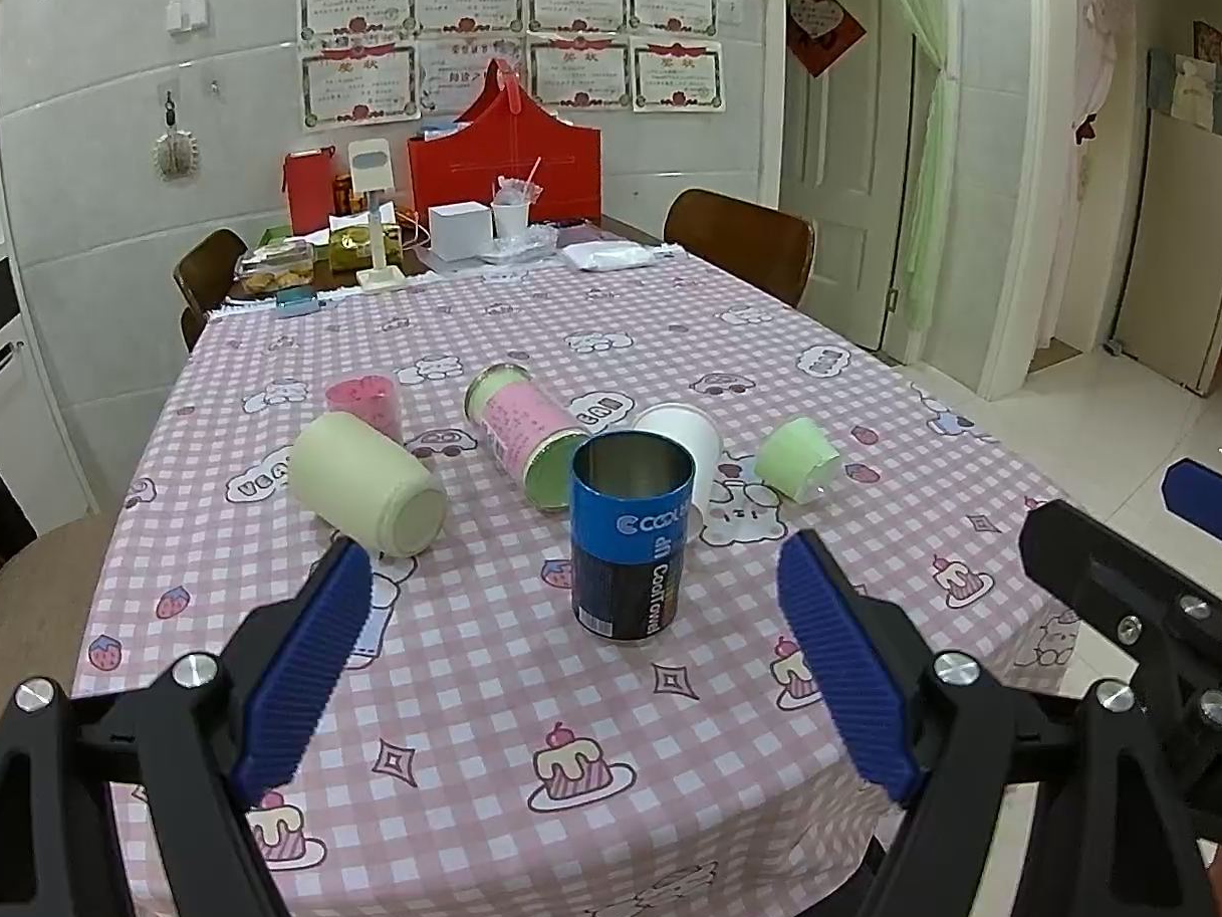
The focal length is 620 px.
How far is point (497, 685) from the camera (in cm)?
31.8
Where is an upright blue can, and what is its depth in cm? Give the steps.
Location: (633, 536)
Edge pixels: (570, 536), (687, 536)
Apparent size = 687 - 570 = 117 px
Actual size ≈ 6.2 cm
Depth = focal length · actual size / apparent size = 620 · 6.2 / 117 = 32.9 cm
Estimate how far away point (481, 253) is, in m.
1.102
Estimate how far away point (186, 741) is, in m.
0.059
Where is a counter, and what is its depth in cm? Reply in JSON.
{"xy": [467, 722], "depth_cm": 29.4}
